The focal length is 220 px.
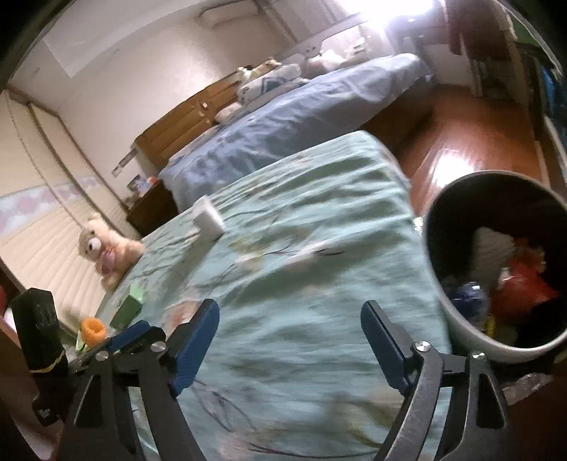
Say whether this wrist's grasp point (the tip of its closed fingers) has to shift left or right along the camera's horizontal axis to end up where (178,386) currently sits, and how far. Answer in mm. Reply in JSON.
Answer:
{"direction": "left", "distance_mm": 39}

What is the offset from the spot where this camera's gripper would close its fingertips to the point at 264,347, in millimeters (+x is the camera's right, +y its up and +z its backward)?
(-19, -44, -28)

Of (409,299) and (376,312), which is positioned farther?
(409,299)

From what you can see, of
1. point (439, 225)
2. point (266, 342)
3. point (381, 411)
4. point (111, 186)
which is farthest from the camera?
point (111, 186)

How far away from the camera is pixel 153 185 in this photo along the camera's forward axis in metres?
1.907

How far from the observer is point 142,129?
5.942 ft

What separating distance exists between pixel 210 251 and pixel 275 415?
0.243 metres

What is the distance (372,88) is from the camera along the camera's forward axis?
0.752m

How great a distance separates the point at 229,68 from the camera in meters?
2.059

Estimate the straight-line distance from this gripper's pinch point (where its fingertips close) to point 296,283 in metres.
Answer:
0.057

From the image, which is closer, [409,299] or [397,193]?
[409,299]

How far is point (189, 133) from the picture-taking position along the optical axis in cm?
206.5

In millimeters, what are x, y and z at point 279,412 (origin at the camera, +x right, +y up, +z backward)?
(-6, -112, -114)

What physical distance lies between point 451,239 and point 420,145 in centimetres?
116.3

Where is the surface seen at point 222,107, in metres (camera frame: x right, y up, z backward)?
(-0.784, 1.641, -2.165)

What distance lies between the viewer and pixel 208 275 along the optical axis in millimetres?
265

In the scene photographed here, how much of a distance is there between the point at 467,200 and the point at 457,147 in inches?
43.77

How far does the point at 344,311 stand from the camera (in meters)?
0.146

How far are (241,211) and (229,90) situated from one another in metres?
2.660

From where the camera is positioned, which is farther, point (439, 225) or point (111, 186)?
point (111, 186)

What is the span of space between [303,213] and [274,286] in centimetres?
9.6

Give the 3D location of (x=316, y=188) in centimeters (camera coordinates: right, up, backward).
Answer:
(3.7, 7.0, -26.7)

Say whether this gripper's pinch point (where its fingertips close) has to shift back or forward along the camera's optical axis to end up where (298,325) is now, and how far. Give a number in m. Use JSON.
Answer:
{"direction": "forward", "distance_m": 0.028}

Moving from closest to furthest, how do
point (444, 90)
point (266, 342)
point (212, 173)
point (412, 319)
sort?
point (412, 319) < point (266, 342) < point (212, 173) < point (444, 90)

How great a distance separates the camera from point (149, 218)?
1.936 metres

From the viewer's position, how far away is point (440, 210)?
18.5 cm

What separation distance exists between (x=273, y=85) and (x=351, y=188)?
1735 millimetres
